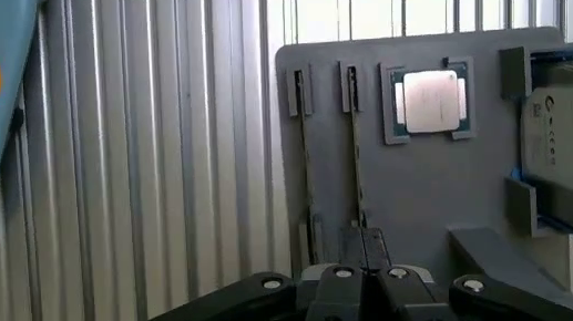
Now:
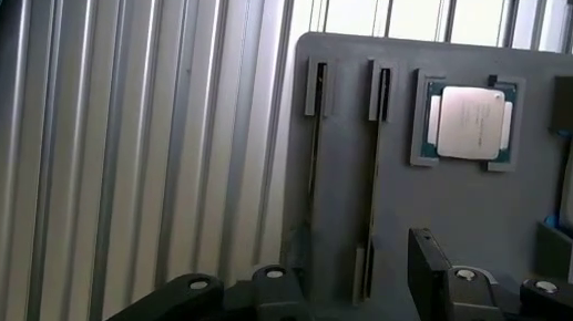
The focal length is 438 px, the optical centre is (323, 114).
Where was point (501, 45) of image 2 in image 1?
[451, 30]
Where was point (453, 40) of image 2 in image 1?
[407, 32]
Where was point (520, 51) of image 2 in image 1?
[465, 33]
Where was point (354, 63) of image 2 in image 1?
[325, 66]
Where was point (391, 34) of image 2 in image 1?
[354, 36]
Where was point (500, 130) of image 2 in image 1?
[457, 103]
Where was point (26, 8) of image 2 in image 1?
[44, 63]
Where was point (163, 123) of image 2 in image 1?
[173, 142]
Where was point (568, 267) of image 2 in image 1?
[529, 211]
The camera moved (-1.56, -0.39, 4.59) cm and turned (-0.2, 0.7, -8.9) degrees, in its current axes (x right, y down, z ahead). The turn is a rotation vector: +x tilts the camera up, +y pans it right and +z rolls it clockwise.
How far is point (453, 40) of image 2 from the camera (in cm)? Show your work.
Match in image 1: (407, 32)
Lens distortion: small
Without the rotation = (407, 32) rotated by (0.2, -0.7, 8.9) degrees = (413, 44)
Parallax in x = 413 - 453 = -40 px
Pixels from centre = 413 - 323 = 90 px
Depth = (focal length · move right - pixels from centre · move ahead) / parallax = (438 · (-1.56) - 90 · 4.59) / (-40) = (-683.28 - 413.1) / (-40) = -1096.38 / (-40) = 27.4 cm
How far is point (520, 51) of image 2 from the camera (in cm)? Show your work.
Match in image 1: (465, 33)
Lens distortion: small
Without the rotation = (465, 33) rotated by (0.2, -0.7, 8.9) degrees = (470, 54)
Parallax in x = 470 - 520 = -50 px
Pixels from centre = 470 - 323 = 147 px
Depth = (focal length · move right - pixels from centre · move ahead) / parallax = (438 · (-1.56) - 147 · 4.59) / (-50) = (-683.28 - 674.73) / (-50) = -1358.01 / (-50) = 27.2 cm
